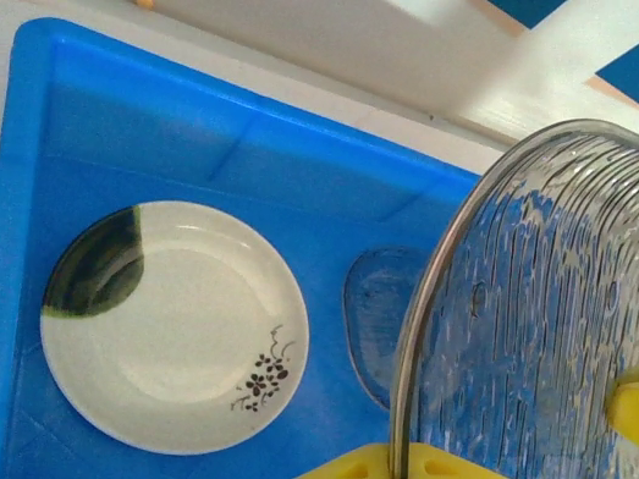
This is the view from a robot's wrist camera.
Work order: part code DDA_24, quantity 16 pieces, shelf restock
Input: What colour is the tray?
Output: Bright blue
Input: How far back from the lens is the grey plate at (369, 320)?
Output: I'd say 14.8 inches.
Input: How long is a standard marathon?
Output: A standard marathon is about 42.2 kilometres long.
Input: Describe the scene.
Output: A round plate with a dark patch and a small floral design sits in a blue tray, next to a clear dish. On the right, yellow gripper fingers hold a ribbed see-through lid by its metal rim.
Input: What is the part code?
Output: DDA_24
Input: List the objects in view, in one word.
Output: Kitchenware
